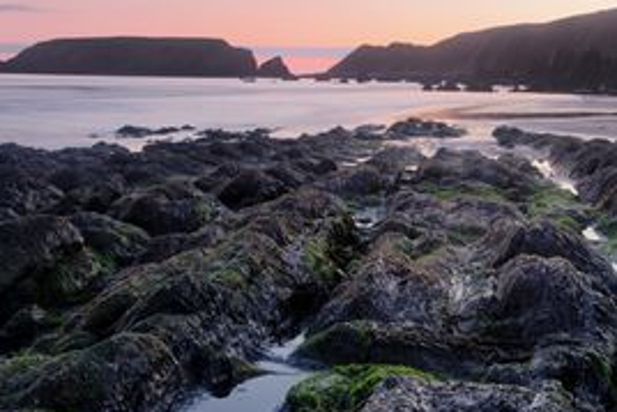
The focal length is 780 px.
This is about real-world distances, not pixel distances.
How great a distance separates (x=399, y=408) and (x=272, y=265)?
341 inches

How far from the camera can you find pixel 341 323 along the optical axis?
47.3ft

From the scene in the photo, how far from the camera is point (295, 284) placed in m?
17.6

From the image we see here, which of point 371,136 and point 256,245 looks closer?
point 256,245

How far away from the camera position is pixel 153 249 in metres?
20.9

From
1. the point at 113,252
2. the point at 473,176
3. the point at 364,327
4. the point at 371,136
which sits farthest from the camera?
the point at 371,136

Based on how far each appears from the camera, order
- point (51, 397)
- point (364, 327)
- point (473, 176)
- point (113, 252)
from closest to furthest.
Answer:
point (51, 397)
point (364, 327)
point (113, 252)
point (473, 176)

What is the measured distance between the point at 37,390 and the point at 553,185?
2754 cm

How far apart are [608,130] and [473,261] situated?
2099 inches

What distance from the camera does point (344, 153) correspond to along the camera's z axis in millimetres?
54199

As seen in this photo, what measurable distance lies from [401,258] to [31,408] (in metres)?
9.14

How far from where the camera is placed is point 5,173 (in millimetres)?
30704

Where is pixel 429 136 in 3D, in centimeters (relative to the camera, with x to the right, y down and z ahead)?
(1095, -622, 7027)

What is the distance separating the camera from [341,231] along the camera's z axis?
2251 centimetres

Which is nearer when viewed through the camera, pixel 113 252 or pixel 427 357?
pixel 427 357

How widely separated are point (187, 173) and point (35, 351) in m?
25.4

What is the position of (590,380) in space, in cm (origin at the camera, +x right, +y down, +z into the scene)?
(425, 265, 1126)

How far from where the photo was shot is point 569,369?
37.1 ft

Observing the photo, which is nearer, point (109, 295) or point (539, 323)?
point (539, 323)

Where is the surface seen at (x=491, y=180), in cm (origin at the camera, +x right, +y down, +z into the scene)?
(788, -110, 3309)

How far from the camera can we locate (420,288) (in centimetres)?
1595

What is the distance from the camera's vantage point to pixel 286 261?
1830 centimetres

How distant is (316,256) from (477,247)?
417 cm
